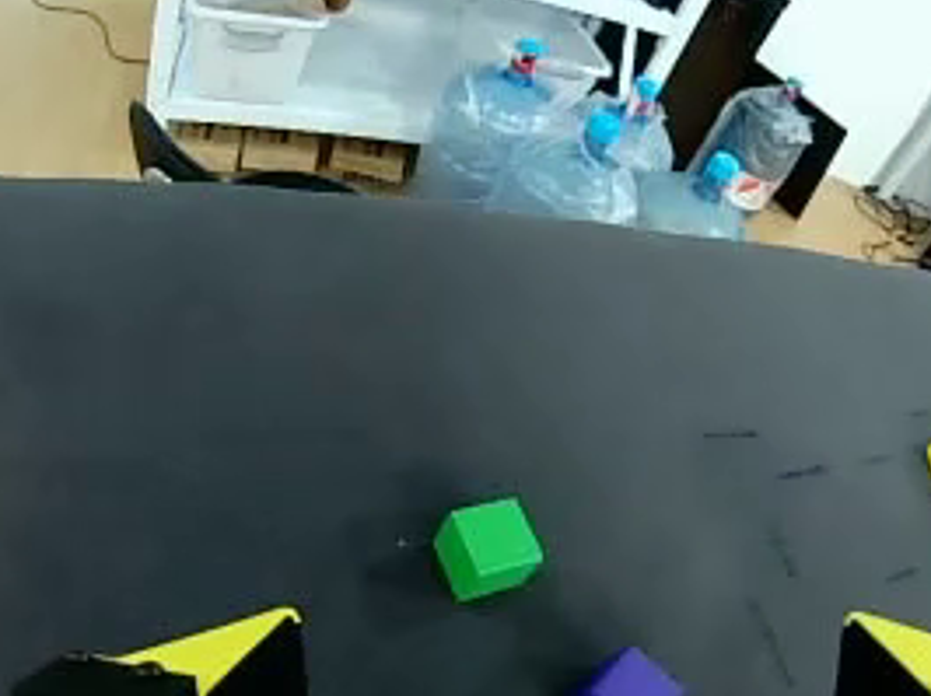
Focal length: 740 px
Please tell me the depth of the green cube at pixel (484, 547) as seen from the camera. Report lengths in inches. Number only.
11.0
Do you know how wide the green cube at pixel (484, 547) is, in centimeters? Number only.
3.8
